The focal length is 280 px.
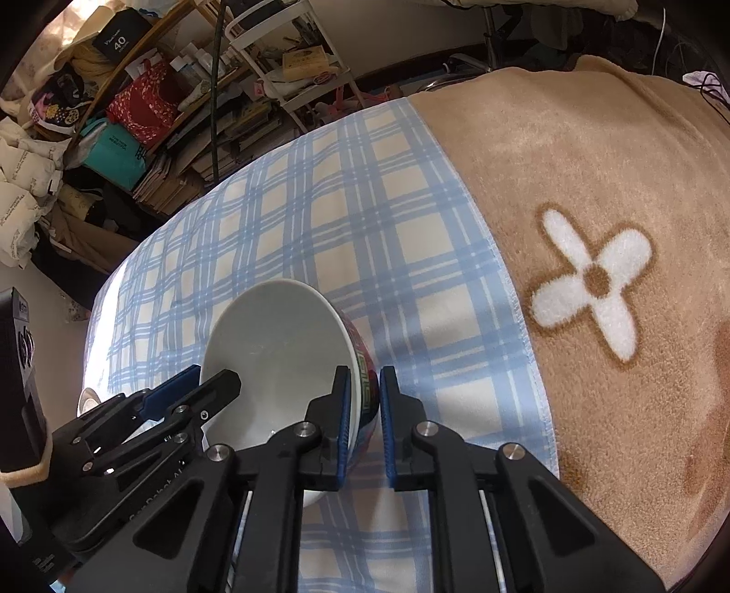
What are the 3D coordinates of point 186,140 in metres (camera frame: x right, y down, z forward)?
(-0.633, -0.581, 0.734)

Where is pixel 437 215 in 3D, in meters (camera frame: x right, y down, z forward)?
(0.045, -0.054, 0.163)

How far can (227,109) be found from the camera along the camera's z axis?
2.311ft

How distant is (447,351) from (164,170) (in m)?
1.085

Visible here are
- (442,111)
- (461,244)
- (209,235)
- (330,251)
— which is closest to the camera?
(461,244)

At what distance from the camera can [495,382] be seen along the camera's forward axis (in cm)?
12.2

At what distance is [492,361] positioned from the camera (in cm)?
12.6

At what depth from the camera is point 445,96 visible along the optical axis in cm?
21.6

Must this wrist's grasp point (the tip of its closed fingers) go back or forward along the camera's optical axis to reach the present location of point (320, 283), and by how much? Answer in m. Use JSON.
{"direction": "forward", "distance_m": 0.051}

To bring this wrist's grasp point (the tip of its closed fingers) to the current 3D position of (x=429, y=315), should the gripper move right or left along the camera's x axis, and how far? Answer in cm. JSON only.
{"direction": "right", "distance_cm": 3.3}

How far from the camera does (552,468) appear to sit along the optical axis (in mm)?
92

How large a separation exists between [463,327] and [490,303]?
0.019m

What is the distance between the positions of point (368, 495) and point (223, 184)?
35.9 centimetres

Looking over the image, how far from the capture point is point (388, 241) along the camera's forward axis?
170 mm

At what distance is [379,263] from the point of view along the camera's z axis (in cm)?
16.7

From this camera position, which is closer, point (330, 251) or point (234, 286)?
point (330, 251)

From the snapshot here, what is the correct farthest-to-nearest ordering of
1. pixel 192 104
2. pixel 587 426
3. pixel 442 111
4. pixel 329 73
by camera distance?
pixel 192 104, pixel 329 73, pixel 442 111, pixel 587 426

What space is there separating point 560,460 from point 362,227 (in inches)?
7.07

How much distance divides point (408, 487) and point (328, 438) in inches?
1.11

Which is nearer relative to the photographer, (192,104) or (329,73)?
(329,73)

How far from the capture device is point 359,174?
20.2 centimetres

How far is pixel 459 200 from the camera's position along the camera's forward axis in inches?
6.32

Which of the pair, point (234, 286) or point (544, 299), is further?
point (234, 286)

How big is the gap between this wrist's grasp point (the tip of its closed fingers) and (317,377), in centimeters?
3.5

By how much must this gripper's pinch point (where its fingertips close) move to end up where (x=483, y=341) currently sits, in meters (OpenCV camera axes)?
(0.059, -0.017, 0.001)

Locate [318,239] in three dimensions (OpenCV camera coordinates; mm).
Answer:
(-32, -45, 193)

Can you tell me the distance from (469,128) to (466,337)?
0.552ft
